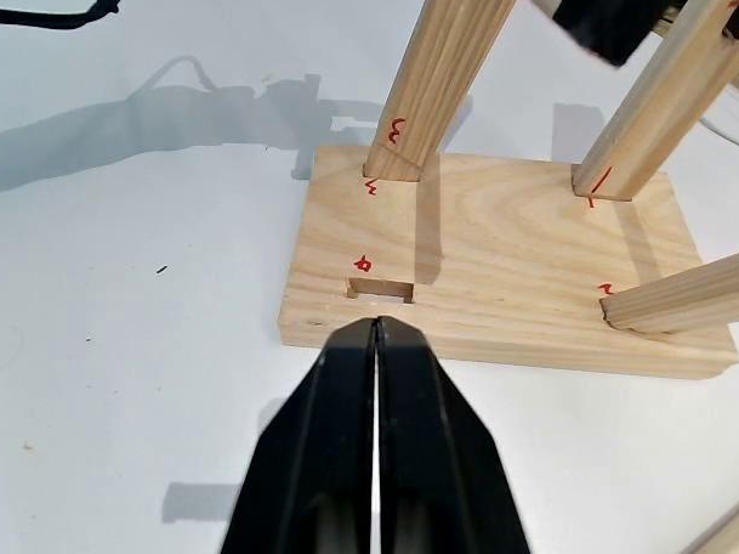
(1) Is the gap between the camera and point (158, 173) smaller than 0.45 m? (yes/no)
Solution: yes
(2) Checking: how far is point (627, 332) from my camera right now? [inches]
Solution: 7.3 in
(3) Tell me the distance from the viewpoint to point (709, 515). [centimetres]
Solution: 16.2 cm
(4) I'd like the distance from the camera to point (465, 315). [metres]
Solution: 0.185 m
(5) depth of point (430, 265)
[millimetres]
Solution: 199 mm
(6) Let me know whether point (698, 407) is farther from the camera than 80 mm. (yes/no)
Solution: yes
